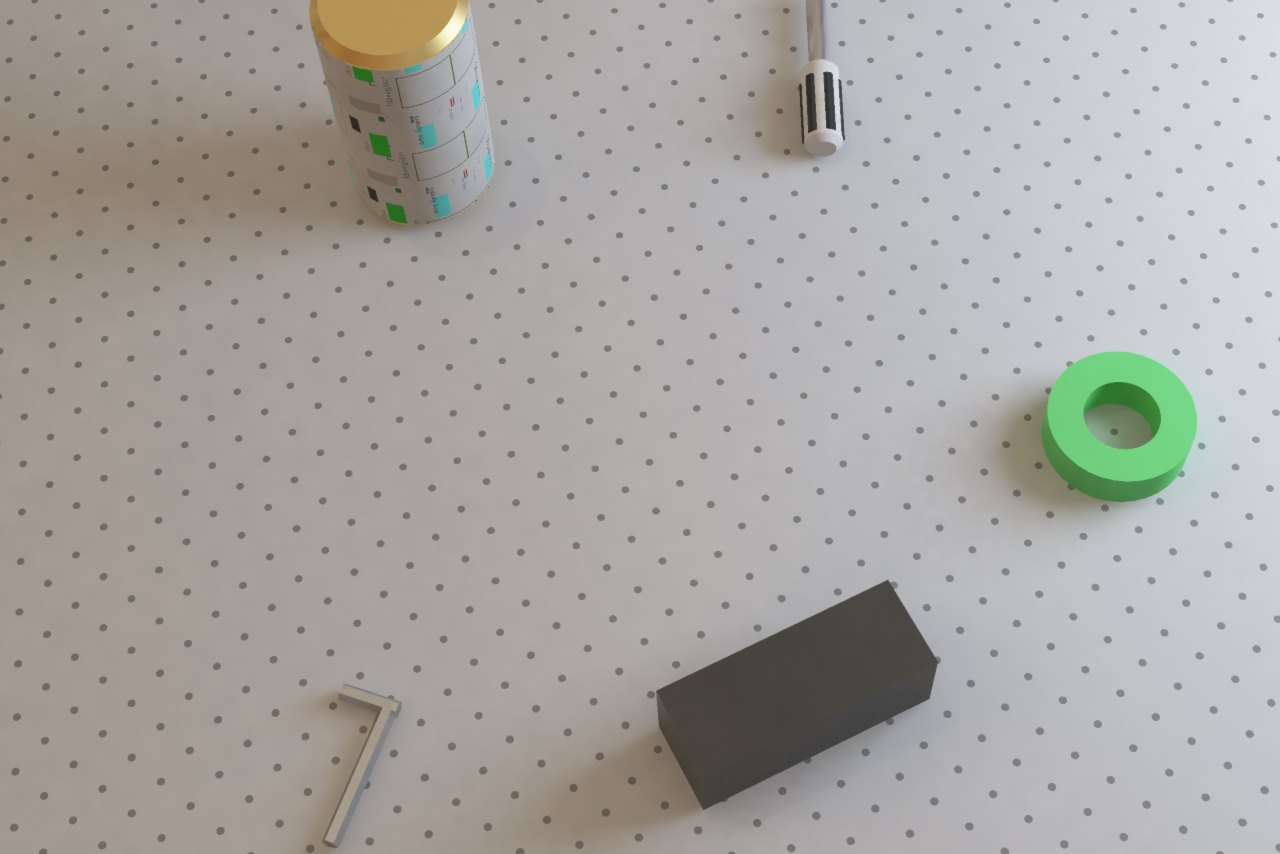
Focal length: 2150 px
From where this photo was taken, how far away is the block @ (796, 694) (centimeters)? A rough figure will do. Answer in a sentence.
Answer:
The block @ (796, 694) lies at roughly 82 cm from the camera.
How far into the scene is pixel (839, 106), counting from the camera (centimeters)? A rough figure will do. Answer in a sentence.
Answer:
The camera is separated from pixel (839, 106) by 98 cm.
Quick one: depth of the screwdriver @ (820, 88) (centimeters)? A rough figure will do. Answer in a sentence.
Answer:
The camera sees the screwdriver @ (820, 88) at a depth of 98 cm.
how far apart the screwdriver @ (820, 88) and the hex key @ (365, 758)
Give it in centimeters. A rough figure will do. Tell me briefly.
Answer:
Straight-line distance, the screwdriver @ (820, 88) to the hex key @ (365, 758): 37 cm.
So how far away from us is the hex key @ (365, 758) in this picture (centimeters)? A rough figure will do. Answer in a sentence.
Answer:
The estimated depth of the hex key @ (365, 758) from the camera is 85 cm.
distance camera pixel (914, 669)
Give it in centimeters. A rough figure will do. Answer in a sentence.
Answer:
The estimated depth of pixel (914, 669) from the camera is 82 cm.
